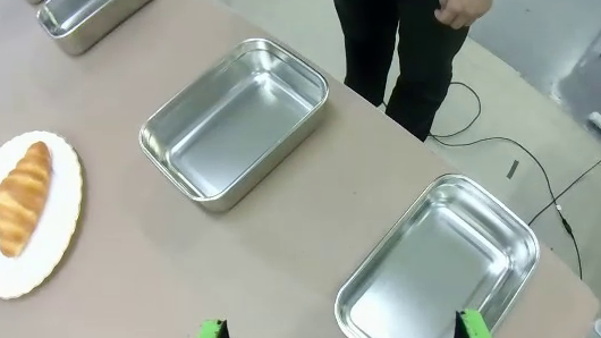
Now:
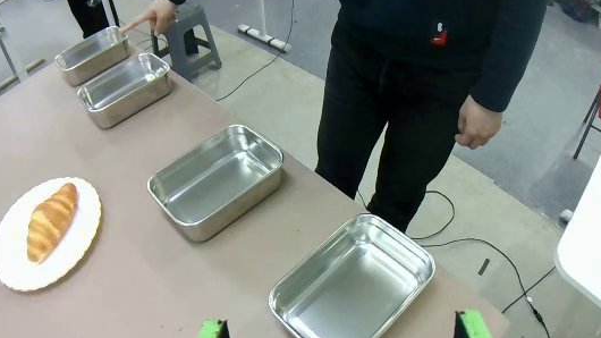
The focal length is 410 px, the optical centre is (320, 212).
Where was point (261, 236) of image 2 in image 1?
[304, 197]
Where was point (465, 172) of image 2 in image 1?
[489, 63]
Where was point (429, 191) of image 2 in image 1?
[453, 82]
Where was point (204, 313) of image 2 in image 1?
[240, 315]
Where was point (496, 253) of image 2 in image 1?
[524, 154]
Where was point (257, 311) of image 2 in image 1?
[311, 308]
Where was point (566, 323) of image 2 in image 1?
[594, 236]
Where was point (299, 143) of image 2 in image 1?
[305, 29]
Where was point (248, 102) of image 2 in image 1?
out of view
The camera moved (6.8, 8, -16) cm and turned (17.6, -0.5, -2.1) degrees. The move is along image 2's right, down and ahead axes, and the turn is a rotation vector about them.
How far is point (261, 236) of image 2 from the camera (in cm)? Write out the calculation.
Match in image 1: (304, 197)
Lens distortion: small
With the camera's turn undone = (304, 197) rotated by (-17.6, 0.5, 2.1) degrees = (305, 325)
Parallax in y = 325 − 236 = 89 px
Pixels from centre = 325 − 212 = 113 px
Depth = (focal length × move down − pixels from centre × move ahead) ÷ parallax = (410 × 8 − 113 × (-16)) ÷ 89 = (3280 − (-1808)) ÷ 89 = 5088 ÷ 89 = 57.2 cm
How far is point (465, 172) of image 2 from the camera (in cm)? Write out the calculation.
Match in image 1: (489, 63)
Lens distortion: too large to triangulate
Depth ≈ 181.5 cm
